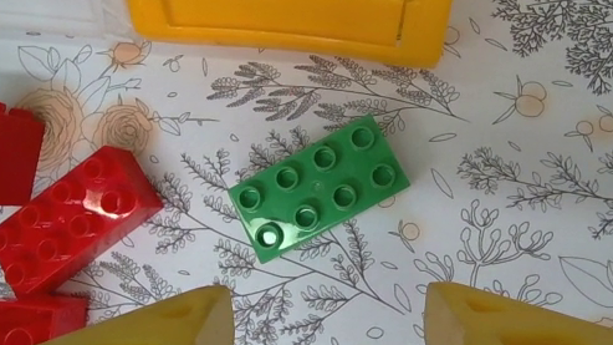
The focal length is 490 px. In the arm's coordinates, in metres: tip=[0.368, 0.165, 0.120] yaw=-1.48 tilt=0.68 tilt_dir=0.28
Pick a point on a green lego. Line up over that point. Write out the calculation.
Green lego: pixel (320, 187)
Where the gripper would land: (366, 270)
Gap right in the picture ≈ -0.015 m
Gap up in the picture ≈ 0.032 m
Picture right, in the arm's axes = (cos(yaw), sin(yaw)) = (cos(-1.48), sin(-1.48)) = (0.091, -0.996)
Picture up, in the arm's axes = (-sin(yaw), cos(yaw)) = (0.996, 0.091)
Move = gap right * picture right + gap up * picture up = -0.015 * (0.091, -0.996) + 0.032 * (0.996, 0.091) = (0.031, 0.018) m
New position = tip + move = (0.368, 0.165) + (0.031, 0.018) = (0.399, 0.183) m
Length of the move = sqrt(0.031^2 + 0.018^2) = 0.036 m
Lined up already (within 0.02 m)? 0.036 >= 0.02, so no
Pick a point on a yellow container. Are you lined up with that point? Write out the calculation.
Yellow container: pixel (284, 10)
Where the gripper would land: (366, 270)
Gap right in the picture ≈ -0.024 m
Gap up in the picture ≈ 0.094 m
Picture right, in the arm's axes = (cos(yaw), sin(yaw)) = (cos(-1.48), sin(-1.48)) = (0.091, -0.996)
Picture up, in the arm's axes = (-sin(yaw), cos(yaw)) = (0.996, 0.091)
Move = gap right * picture right + gap up * picture up = -0.024 * (0.091, -0.996) + 0.094 * (0.996, 0.091) = (0.091, 0.032) m
New position = tip + move = (0.368, 0.165) + (0.091, 0.032) = (0.459, 0.197) m
Length of the move = sqrt(0.091^2 + 0.032^2) = 0.096 m
Lined up (within 0.02 m)? 0.096 >= 0.02, so no
